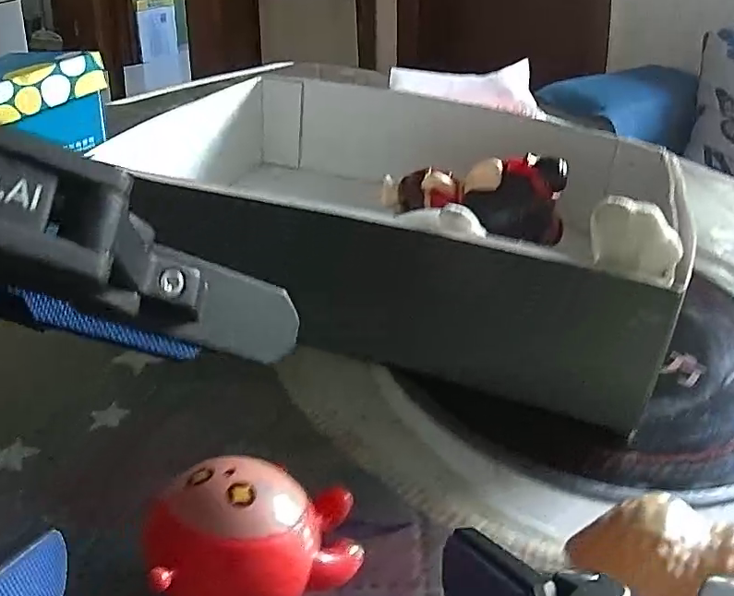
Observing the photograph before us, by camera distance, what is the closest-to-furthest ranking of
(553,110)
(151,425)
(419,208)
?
(151,425), (419,208), (553,110)

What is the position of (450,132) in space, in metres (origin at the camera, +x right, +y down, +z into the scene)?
(0.056, -0.108, 0.436)

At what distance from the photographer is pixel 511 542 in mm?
221

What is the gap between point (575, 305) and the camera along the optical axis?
25.3 centimetres

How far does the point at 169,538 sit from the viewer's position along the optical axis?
160mm

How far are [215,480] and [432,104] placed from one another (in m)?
0.326

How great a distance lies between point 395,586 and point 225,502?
2.85 inches

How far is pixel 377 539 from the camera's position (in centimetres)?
22.0

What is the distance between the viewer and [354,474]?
24.6 centimetres

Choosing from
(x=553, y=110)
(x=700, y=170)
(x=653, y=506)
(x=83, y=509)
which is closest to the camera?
(x=653, y=506)

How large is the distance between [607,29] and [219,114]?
195.5 centimetres

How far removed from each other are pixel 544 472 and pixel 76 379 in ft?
0.673

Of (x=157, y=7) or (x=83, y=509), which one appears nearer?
(x=83, y=509)

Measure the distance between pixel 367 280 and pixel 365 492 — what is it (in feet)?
0.291

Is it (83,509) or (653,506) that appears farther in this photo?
(83,509)

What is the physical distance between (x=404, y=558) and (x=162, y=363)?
14.8 centimetres

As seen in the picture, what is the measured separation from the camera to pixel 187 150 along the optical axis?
39.7 cm

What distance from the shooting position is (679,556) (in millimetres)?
169

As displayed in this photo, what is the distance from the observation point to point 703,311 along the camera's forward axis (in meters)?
0.369

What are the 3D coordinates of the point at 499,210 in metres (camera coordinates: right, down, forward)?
(0.069, -0.045, 0.348)

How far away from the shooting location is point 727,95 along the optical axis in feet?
4.828

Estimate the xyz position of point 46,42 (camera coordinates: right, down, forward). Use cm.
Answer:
(-211.0, -181.8, 409.7)

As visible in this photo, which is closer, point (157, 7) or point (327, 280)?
point (327, 280)
